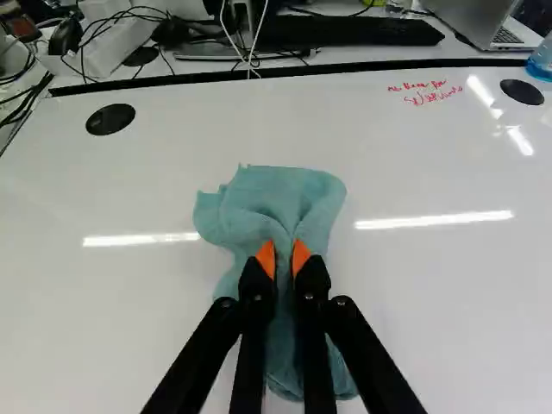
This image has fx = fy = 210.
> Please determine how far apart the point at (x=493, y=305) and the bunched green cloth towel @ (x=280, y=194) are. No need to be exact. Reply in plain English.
Taking depth into account, the point at (x=493, y=305) and the bunched green cloth towel @ (x=280, y=194) are 27 cm apart.
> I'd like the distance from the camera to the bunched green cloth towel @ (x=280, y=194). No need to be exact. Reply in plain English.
The bunched green cloth towel @ (x=280, y=194) sits 22 cm from the camera.
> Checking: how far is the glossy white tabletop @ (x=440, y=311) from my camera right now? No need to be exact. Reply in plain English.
Measured from the camera, the glossy white tabletop @ (x=440, y=311) is 22 cm away.
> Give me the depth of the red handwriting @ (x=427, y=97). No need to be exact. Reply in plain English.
From the viewpoint of this photo, the red handwriting @ (x=427, y=97) is 40 cm away.
